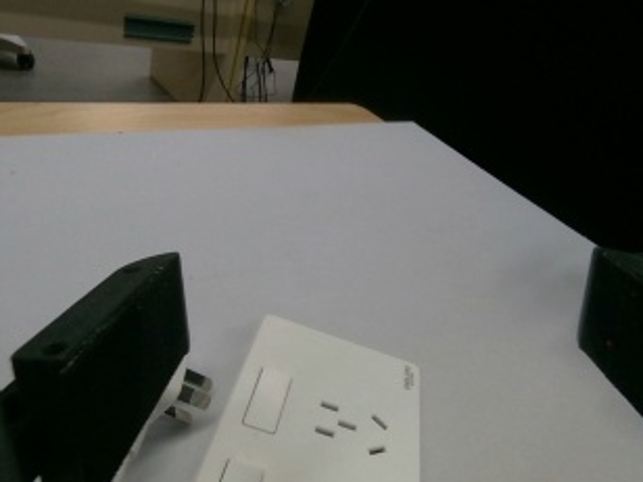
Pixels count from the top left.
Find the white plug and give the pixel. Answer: (188, 395)
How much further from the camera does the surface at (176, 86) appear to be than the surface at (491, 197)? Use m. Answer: The surface at (176, 86) sits 1.265 meters further back.
